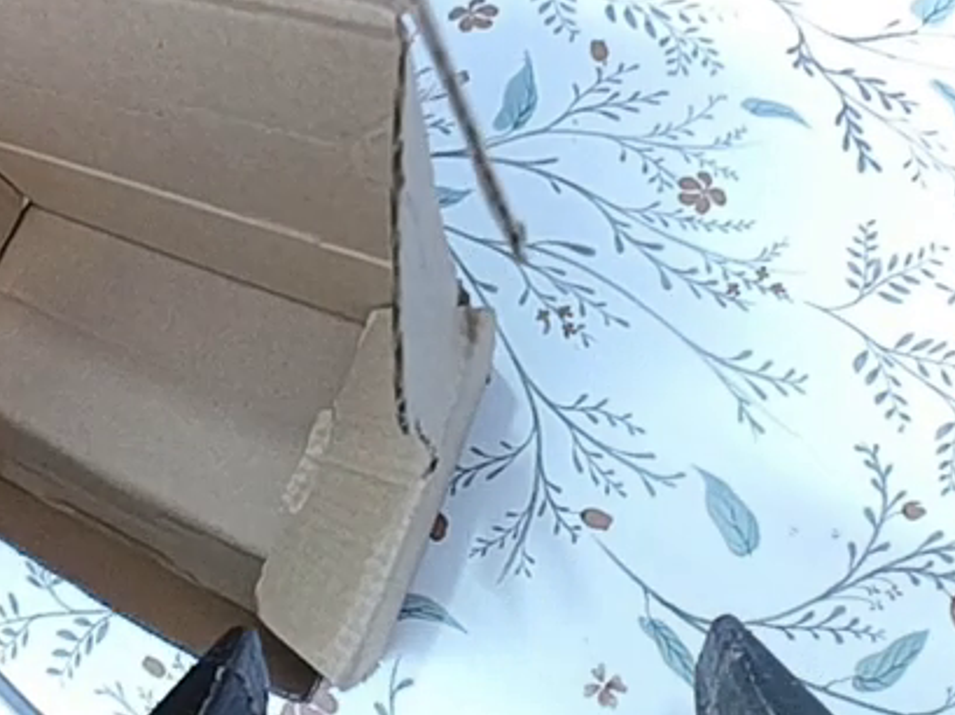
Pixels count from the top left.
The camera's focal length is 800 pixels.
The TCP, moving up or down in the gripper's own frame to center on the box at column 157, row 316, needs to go 3 centimeters down.
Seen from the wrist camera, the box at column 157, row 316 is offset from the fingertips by 10 centimeters left.
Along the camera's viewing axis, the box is 24 centimeters out.
